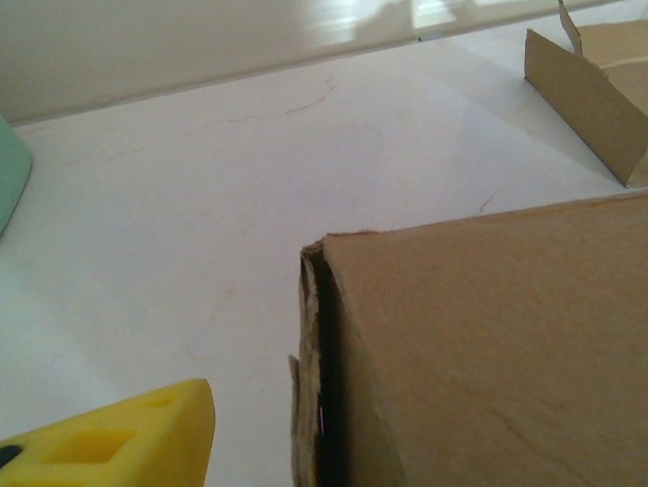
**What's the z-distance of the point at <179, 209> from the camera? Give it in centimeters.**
~28.0 centimeters

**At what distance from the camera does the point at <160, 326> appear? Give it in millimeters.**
~225 millimeters

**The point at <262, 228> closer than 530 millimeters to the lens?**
yep

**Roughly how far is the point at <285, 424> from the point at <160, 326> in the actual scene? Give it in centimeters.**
~8.8 centimeters

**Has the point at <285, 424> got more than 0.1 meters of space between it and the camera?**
yep

